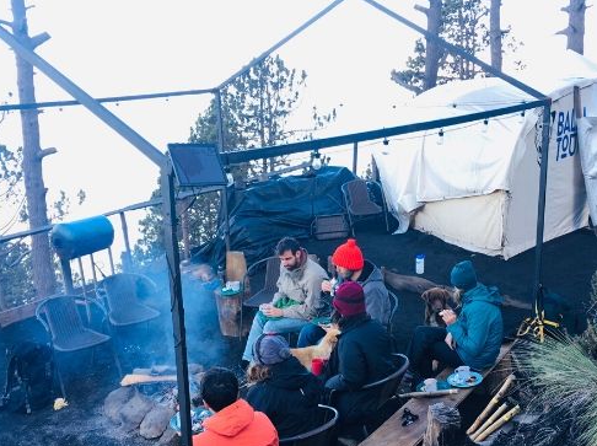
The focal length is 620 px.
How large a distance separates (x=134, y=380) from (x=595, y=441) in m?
4.26

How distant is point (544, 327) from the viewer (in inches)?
213

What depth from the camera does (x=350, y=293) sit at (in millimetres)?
4409

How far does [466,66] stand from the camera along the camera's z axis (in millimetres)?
22450

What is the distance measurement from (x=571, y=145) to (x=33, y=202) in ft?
33.4

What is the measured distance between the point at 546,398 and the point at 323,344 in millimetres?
2127

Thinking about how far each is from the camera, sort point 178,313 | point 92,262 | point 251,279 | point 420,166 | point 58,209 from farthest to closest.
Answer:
1. point 58,209
2. point 420,166
3. point 251,279
4. point 92,262
5. point 178,313

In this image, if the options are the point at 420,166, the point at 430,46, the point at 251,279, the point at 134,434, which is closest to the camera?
the point at 134,434

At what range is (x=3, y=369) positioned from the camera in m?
6.89

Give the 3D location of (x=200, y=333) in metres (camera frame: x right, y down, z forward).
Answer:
(-1.20, 1.36, 7.66)

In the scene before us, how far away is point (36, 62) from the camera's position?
124 inches

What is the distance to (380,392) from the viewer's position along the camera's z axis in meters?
4.48

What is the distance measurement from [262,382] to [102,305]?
146 inches

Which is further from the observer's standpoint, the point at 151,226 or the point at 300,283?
the point at 151,226

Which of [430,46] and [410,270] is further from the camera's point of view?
[430,46]

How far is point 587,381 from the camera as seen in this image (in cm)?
370

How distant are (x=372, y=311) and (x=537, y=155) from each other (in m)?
5.34

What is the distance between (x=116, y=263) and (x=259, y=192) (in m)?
2.76

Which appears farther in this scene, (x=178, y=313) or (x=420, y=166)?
(x=420, y=166)

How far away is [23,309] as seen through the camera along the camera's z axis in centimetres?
832

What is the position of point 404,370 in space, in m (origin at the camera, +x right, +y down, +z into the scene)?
(0.79, 1.09, 4.53)

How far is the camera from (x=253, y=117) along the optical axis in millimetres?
19743

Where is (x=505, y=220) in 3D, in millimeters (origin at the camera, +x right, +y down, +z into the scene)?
(3141, -37, 9312)
